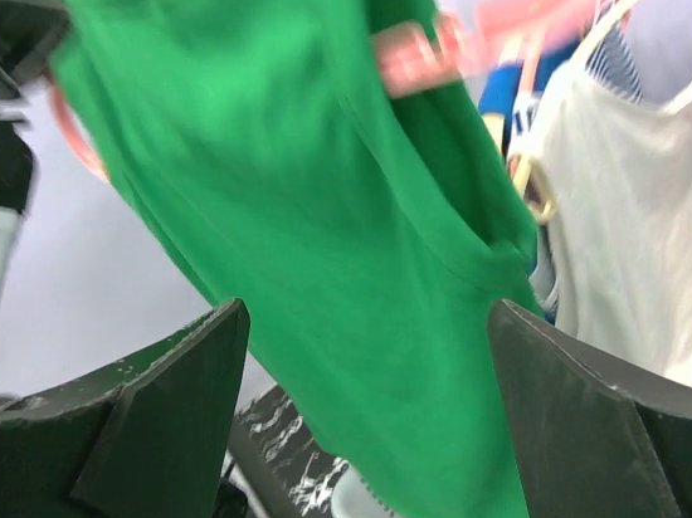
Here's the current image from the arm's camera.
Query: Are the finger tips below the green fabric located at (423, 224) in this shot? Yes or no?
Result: yes
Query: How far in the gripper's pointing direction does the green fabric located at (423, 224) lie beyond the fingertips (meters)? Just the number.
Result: 0.053
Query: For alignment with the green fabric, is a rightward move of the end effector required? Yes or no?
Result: yes
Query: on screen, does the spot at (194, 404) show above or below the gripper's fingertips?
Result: below
